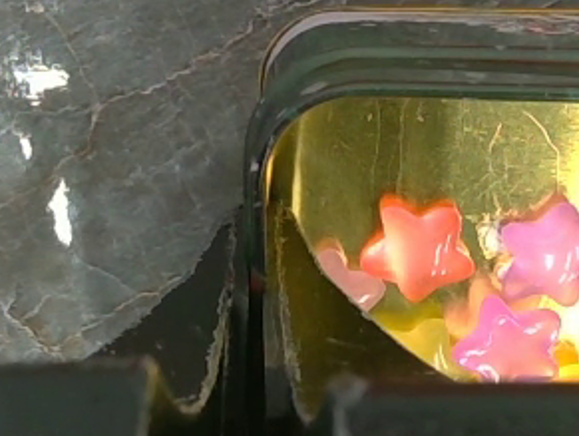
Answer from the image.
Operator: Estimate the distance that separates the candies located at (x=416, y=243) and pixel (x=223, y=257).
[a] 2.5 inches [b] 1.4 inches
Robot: a
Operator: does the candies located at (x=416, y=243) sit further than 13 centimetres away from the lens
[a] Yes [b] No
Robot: a
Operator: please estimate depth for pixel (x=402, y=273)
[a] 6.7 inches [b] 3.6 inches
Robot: a
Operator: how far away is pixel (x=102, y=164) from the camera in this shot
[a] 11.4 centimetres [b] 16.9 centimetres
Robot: b
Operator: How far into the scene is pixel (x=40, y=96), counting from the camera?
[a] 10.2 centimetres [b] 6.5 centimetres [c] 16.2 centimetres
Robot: c
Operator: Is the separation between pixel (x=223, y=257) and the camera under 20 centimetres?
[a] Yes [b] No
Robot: a
